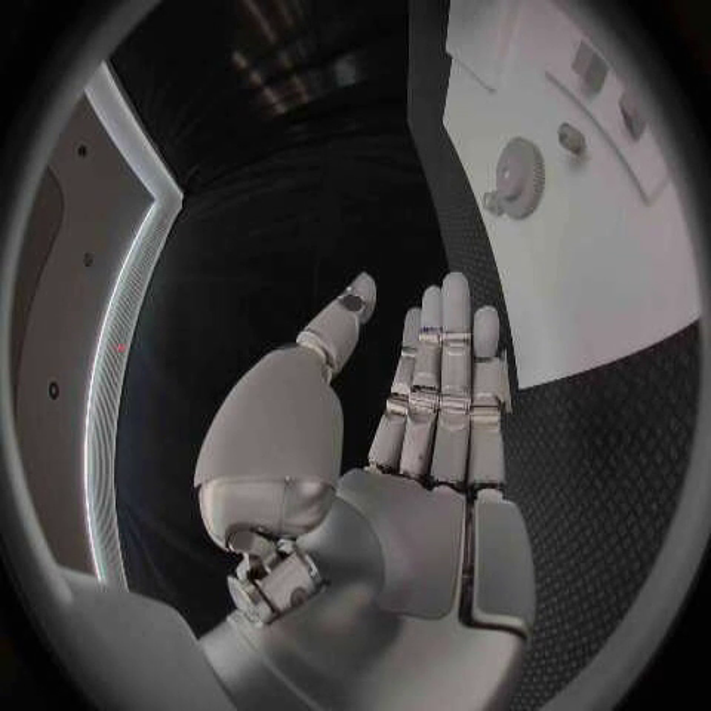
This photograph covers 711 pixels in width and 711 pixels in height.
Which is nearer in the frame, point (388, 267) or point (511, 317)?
point (511, 317)

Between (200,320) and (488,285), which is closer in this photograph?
(488,285)

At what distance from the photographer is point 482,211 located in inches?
7.68

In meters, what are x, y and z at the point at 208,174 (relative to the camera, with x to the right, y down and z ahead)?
(-1.180, -1.148, 1.079)

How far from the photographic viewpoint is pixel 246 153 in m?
1.041

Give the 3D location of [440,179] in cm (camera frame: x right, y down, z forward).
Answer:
(15.8, -27.0, 31.2)

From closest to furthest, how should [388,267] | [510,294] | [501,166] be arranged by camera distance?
[501,166] < [510,294] < [388,267]

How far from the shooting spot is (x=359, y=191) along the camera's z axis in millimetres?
818

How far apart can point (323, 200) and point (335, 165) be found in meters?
0.232

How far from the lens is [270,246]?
83.2 cm

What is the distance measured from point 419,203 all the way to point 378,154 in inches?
14.55

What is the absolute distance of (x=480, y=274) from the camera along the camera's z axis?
23.2cm

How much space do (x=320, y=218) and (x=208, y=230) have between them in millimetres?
795

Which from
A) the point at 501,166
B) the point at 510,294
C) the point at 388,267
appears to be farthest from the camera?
the point at 388,267

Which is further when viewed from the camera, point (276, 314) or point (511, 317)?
point (276, 314)

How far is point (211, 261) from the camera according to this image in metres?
0.886

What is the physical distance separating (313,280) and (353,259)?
0.167 meters

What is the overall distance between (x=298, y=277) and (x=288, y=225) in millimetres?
268

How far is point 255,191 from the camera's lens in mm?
954

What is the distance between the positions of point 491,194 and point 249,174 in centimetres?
145.2

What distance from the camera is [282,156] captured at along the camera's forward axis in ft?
3.227

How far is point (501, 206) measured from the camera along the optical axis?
5.73 inches

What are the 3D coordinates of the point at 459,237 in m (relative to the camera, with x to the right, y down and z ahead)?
(0.163, -0.151, 0.278)
